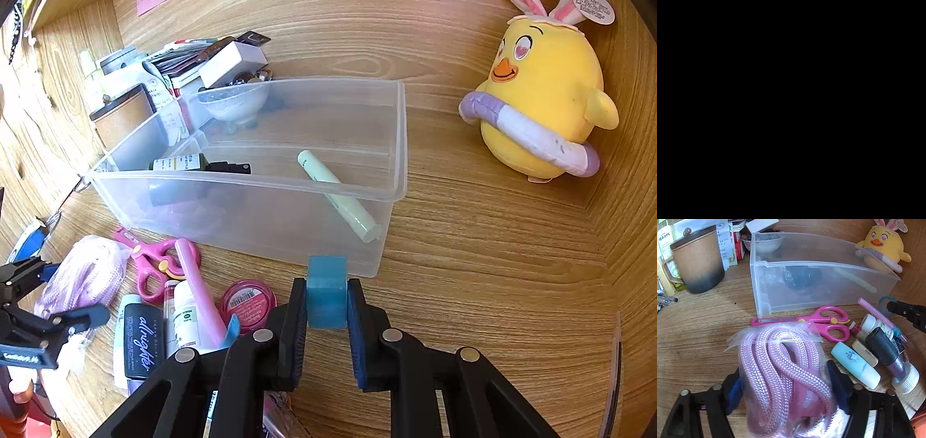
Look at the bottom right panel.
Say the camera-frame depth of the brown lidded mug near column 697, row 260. I'd say 0.13 m.
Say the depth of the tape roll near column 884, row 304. I'd say 0.19 m.
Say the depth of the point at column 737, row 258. I'd say 0.24 m.
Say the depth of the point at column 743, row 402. I'd say 0.10 m.
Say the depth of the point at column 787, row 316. I'd say 0.17 m.
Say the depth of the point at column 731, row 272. I'd say 0.23 m.
